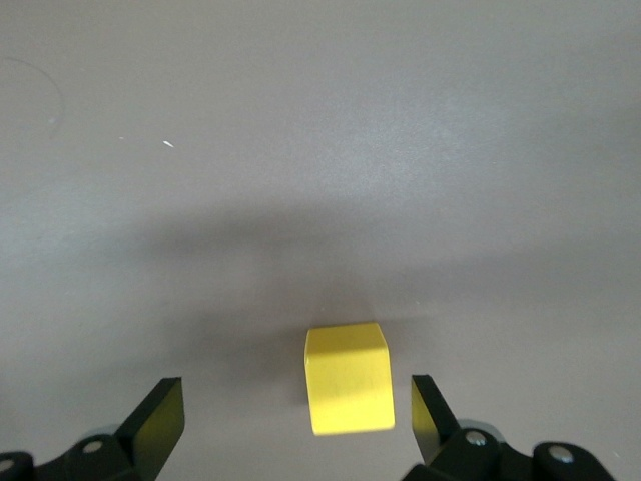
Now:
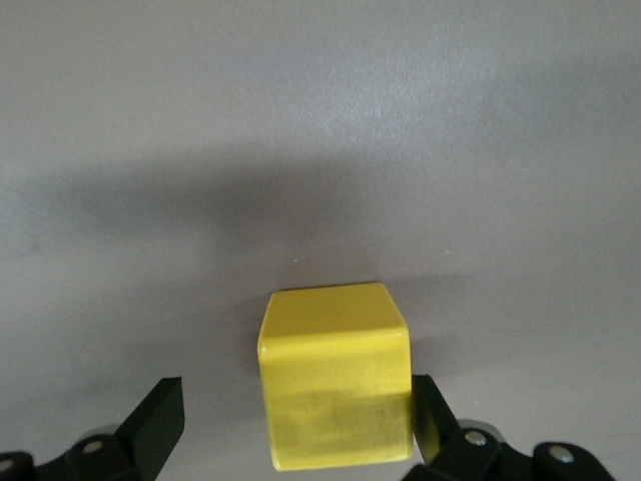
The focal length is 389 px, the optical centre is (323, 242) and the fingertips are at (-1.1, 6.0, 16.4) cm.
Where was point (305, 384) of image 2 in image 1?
[331, 381]
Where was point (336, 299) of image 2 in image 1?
[348, 332]
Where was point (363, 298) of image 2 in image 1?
[364, 330]
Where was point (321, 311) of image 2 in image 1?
[339, 339]
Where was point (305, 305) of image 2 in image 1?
[330, 335]
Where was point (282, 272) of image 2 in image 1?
[314, 315]
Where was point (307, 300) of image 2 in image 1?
[331, 332]
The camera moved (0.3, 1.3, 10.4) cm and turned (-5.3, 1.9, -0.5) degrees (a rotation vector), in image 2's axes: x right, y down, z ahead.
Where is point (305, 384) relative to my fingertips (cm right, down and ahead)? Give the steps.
Same point in image 1: (331, 381)
Lens distortion: small
Corrected for the turn = (331, 381) rotated by (5.3, -1.9, 0.5) degrees = (317, 342)
Parallax in y = 342 - 384 = -42 px
Pixels from centre = 342 - 242 = 100 px
Depth = (focal length × move down - pixels from centre × move ahead) / parallax = (389 × 1.3 - 100 × 10.4) / (-42) = (505.7 - 1040) / (-42) = -534.3 / (-42) = 12.7 cm
Right of the camera = (x - centre x) × depth / focal length = (305 - 323) × 12.7 / 389 = -0.6 cm
Down from the camera = (y - centre y) × depth / focal length = (384 - 242) × 12.7 / 389 = 4.6 cm
Offset = (right, down, depth) - fingertips = (-0.6, 4.6, 12.7) - (-1.1, 6.0, 16.4) = (0.5, -1.4, -3.7) cm
Is that point where the fingertips would close? maybe
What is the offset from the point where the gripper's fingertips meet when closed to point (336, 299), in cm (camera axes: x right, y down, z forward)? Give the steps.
Same point in image 1: (348, 332)
Lens distortion: small
Corrected for the turn = (348, 332) rotated by (5.3, -1.9, 0.5) degrees = (334, 295)
Parallax in y = 295 - 299 = -4 px, too small to triangulate
Estimated depth ≈ 15.7 cm
Right of the camera = (x - centre x) × depth / focal length = (336 - 323) × 15.7 / 389 = 0.5 cm
Down from the camera = (y - centre y) × depth / focal length = (299 - 242) × 15.7 / 389 = 2.3 cm
Offset = (right, down, depth) - fingertips = (0.5, 2.3, 15.7) - (-1.1, 6.0, 16.4) = (1.6, -3.7, -0.7) cm
Is that point where the fingertips would close? no
